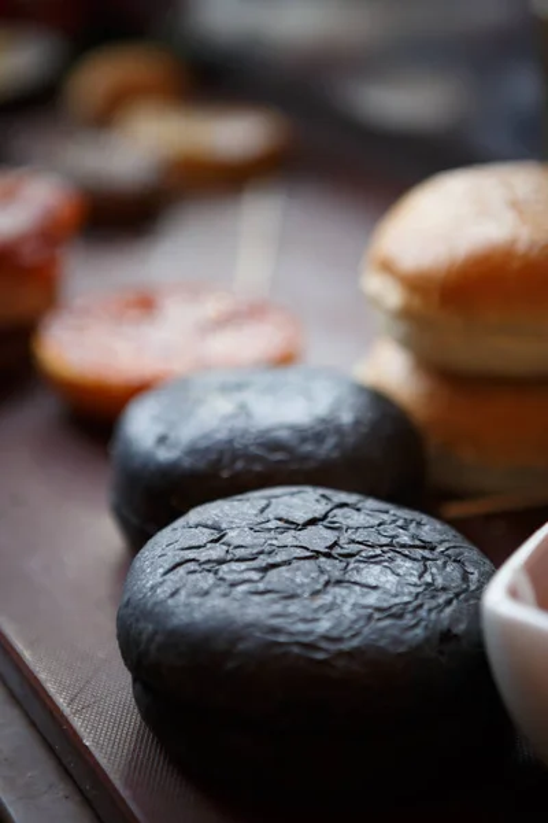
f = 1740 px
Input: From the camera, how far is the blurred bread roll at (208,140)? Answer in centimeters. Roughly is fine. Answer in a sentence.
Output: Seen from the camera, the blurred bread roll at (208,140) lies at a depth of 93 cm.
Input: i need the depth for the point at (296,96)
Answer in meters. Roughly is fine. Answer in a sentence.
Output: Relative to the camera, the point at (296,96) sits at a depth of 1.04 m.
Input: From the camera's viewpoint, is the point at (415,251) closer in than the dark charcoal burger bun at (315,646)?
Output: Nope
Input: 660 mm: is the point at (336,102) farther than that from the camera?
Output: Yep
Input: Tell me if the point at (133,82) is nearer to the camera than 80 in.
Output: Yep
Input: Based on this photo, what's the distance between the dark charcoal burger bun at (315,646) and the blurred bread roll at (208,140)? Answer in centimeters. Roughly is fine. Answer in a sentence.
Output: A string stretched from the dark charcoal burger bun at (315,646) to the blurred bread roll at (208,140) would measure 54 cm.
